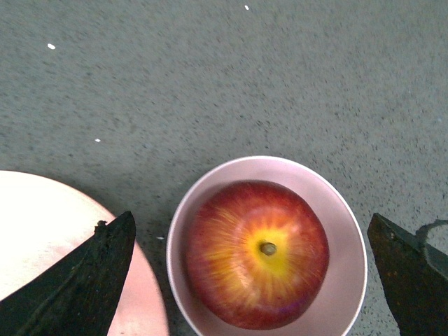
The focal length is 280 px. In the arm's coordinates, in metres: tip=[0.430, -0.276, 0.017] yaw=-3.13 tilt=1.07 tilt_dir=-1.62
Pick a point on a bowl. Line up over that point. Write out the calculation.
Bowl: at (332, 314)
Where the gripper would land: (234, 252)
Gap right in the image: about 0.066 m
Gap up in the image: about -0.023 m
Image right, in the arm's axes = (cos(yaw), sin(yaw)) = (cos(-3.13), sin(-3.13)) = (-1.000, -0.012)
Image up, in the arm's axes = (-sin(yaw), cos(yaw)) = (0.012, -1.000)
Move = gap right * image right + gap up * image up = 0.066 * (-1.000, -0.012) + (-0.023) * (0.012, -1.000) = (-0.066, 0.022) m
Goal = tip + move = (0.430, -0.276) + (-0.066, 0.022) = (0.364, -0.254) m
Length of the move = sqrt((-0.066)^2 + 0.022^2) = 0.070 m
Lined up before the move (within 0.02 m)? 0.070 >= 0.02, so no
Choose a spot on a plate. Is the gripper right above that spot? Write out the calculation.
Plate: at (49, 217)
Where the gripper would land: (234, 252)
Gap right in the image: about -0.114 m
Gap up in the image: about 0.030 m
Image right, in the arm's axes = (cos(yaw), sin(yaw)) = (cos(-3.13), sin(-3.13)) = (-1.000, -0.012)
Image up, in the arm's axes = (-sin(yaw), cos(yaw)) = (0.012, -1.000)
Move = gap right * image right + gap up * image up = -0.114 * (-1.000, -0.012) + 0.030 * (0.012, -1.000) = (0.114, -0.029) m
Goal = tip + move = (0.430, -0.276) + (0.114, -0.029) = (0.544, -0.305) m
Length of the move = sqrt(0.114^2 + (-0.029)^2) = 0.118 m
Lined up (within 0.02 m)? 0.118 >= 0.02, so no
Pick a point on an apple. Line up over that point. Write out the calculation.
Apple: at (257, 255)
Where the gripper would land: (234, 252)
Gap right in the image: about 0.011 m
Gap up in the image: about -0.001 m
Image right, in the arm's axes = (cos(yaw), sin(yaw)) = (cos(-3.13), sin(-3.13)) = (-1.000, -0.012)
Image up, in the arm's axes = (-sin(yaw), cos(yaw)) = (0.012, -1.000)
Move = gap right * image right + gap up * image up = 0.011 * (-1.000, -0.012) + (-0.001) * (0.012, -1.000) = (-0.011, 0.001) m
Goal = tip + move = (0.430, -0.276) + (-0.011, 0.001) = (0.419, -0.275) m
Length of the move = sqrt((-0.011)^2 + 0.001^2) = 0.011 m
Lined up before the move (within 0.02 m)? 0.011 < 0.02, so yes
